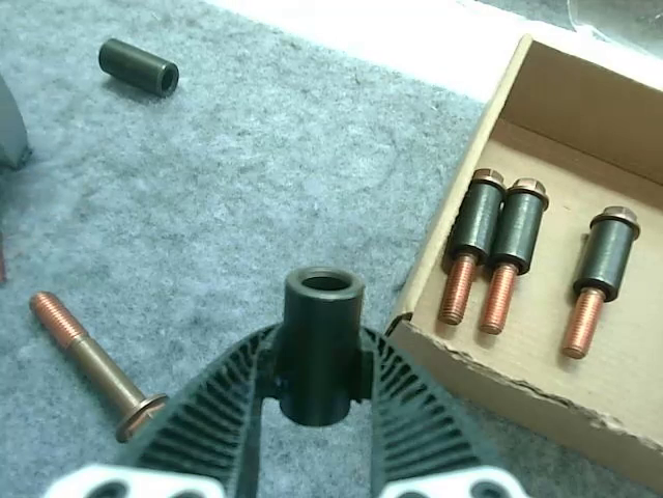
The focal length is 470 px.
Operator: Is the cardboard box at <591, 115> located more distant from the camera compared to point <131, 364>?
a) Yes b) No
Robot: a
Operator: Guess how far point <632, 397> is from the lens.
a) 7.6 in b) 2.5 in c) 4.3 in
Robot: a
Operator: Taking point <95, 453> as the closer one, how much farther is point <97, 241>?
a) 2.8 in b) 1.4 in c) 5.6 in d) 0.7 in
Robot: b
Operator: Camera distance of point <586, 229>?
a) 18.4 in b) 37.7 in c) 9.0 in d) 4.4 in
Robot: c
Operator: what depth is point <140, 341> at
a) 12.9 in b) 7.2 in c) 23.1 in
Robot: b
